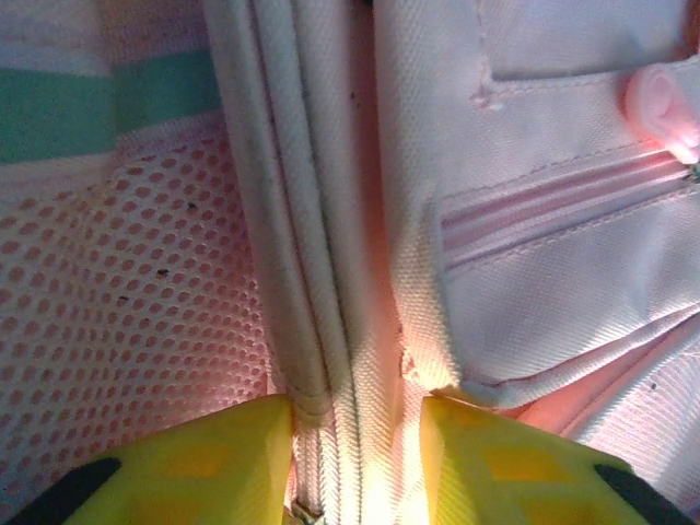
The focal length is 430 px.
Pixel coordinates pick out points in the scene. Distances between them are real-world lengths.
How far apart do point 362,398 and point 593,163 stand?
69 millimetres

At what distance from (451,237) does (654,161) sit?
65mm

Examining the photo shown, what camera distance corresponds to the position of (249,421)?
76 mm

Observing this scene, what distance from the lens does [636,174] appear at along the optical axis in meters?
0.098

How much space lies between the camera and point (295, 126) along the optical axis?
2.44 inches

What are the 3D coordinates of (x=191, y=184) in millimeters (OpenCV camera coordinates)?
(-28, -14, 75)

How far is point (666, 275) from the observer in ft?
0.339

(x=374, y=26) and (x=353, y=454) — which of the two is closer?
(x=374, y=26)

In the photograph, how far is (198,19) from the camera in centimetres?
6.8

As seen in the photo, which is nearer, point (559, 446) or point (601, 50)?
point (559, 446)

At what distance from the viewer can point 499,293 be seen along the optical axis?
0.255ft

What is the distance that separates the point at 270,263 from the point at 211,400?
0.040 metres

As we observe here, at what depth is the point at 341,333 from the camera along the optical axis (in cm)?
7.6

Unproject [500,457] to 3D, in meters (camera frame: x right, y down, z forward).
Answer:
(0.024, 0.031, 0.068)

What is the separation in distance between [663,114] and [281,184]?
8.5 cm

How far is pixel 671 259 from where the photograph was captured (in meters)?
0.104

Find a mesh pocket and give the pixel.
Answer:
(120, 317)
